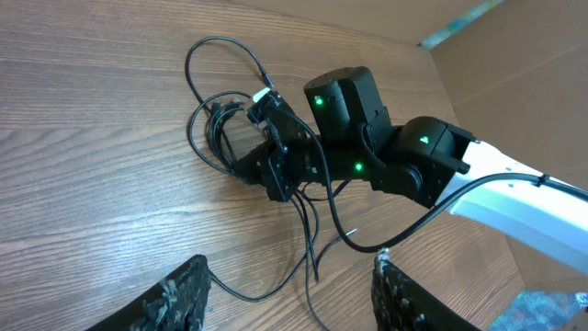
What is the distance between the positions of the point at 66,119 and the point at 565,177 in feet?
3.50

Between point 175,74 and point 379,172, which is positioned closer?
point 379,172

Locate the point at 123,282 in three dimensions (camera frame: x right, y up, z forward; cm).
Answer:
(-20.0, -13.6, 34.5)

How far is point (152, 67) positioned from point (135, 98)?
2.43 inches

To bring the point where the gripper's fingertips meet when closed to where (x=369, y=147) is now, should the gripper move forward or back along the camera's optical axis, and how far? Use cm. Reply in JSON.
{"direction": "forward", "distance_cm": 20.7}

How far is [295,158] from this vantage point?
1.194ft

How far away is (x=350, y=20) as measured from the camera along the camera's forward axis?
75.3cm

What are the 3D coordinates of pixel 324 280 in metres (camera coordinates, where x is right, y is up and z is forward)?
(0.050, -0.192, 0.499)

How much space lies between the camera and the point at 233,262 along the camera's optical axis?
42.5 cm

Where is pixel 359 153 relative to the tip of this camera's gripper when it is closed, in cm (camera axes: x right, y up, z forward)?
(6.9, 4.7, 22.0)

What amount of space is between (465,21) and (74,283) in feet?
3.70

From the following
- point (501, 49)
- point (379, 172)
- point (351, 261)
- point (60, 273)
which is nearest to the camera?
point (379, 172)

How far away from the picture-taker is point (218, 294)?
0.40 m

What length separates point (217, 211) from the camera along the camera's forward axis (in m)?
0.43

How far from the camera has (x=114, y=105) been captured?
15.82 inches

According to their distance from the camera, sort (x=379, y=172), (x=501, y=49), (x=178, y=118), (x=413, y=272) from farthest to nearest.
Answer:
(x=501, y=49), (x=413, y=272), (x=178, y=118), (x=379, y=172)

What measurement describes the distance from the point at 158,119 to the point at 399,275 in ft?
1.40

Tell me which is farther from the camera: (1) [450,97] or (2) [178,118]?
(1) [450,97]

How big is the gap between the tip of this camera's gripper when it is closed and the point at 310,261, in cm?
42.0

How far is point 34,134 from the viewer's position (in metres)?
0.34

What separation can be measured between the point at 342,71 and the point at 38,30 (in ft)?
1.28

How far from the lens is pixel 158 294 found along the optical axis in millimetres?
67

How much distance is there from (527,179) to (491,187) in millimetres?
33

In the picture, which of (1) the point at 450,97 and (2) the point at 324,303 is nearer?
(2) the point at 324,303

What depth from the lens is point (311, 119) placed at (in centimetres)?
60.1

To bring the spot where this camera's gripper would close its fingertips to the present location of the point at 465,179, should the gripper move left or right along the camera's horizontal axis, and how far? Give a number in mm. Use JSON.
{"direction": "right", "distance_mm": 152}

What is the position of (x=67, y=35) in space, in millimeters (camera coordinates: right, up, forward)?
(-305, 175, 396)
